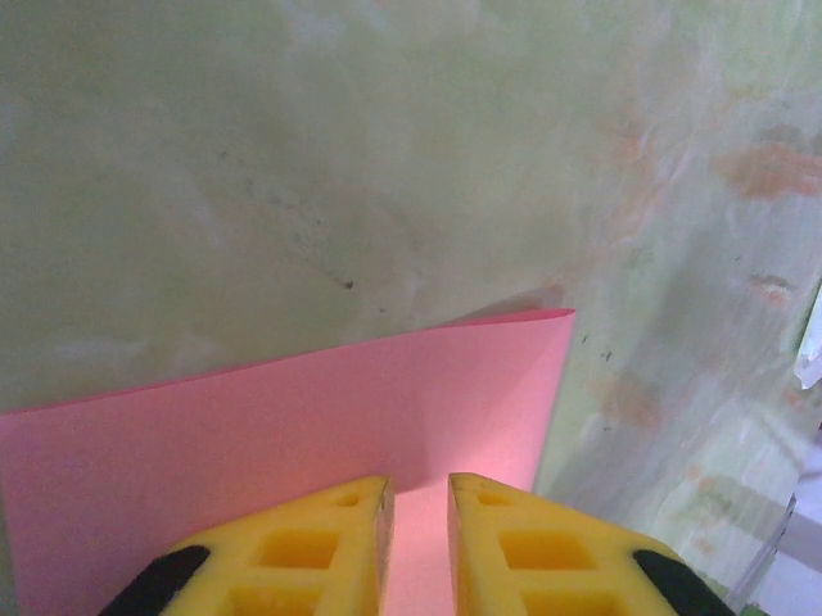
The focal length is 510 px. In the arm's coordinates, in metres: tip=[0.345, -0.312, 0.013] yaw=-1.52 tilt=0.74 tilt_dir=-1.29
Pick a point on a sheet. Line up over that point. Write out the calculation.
Sheet: pixel (321, 411)
Going straight down, the gripper lands at: (415, 464)
Error right in the image ~ -0.019 m
Error up in the image ~ 0.019 m
Image right, in the arm's axes = (cos(yaw), sin(yaw)) = (cos(-1.52), sin(-1.52)) = (0.051, -0.999)
Image up, in the arm's axes = (-sin(yaw), cos(yaw)) = (0.999, 0.051)
Move = error right * image right + error up * image up = -0.019 * (0.051, -0.999) + 0.019 * (0.999, 0.051) = (0.018, 0.020) m
Target = tip + move = (0.345, -0.312) + (0.018, 0.020) = (0.363, -0.292) m
Length of the move = sqrt(0.018**2 + 0.020**2) = 0.027 m
Lined up before moving (within 0.02 m)? 0.027 >= 0.02, so no
